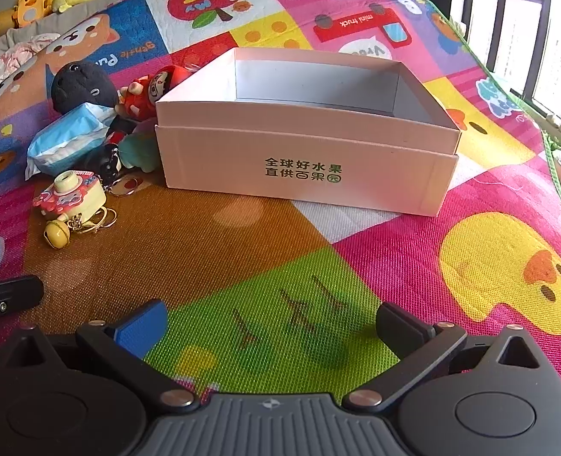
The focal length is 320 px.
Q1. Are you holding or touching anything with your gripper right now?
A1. No, my gripper is open with nothing between its fingers.

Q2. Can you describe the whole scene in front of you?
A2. A pale pink open box with green Chinese lettering stands on a brightly coloured, patterned cloth. To its left is a cluster of small items, including a blue and white packet, a round dark object and a red and cream trinket with a yellow bell-like ball. My open black gripper is at the bottom of the view.

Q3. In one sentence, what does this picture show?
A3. It shows an open robot gripper over a colourful cloth, with a pale pink box and a group of small toys and other items beyond it.

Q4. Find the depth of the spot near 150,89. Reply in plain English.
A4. From the lens, the spot near 150,89 is about 259 mm away.

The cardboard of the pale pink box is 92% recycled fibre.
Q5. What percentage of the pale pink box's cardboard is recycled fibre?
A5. 92%

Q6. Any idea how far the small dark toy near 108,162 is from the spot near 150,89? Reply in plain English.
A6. A string stretched from the small dark toy near 108,162 to the spot near 150,89 would measure 89 mm.

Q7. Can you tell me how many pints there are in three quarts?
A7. There are six pints in three quarts.

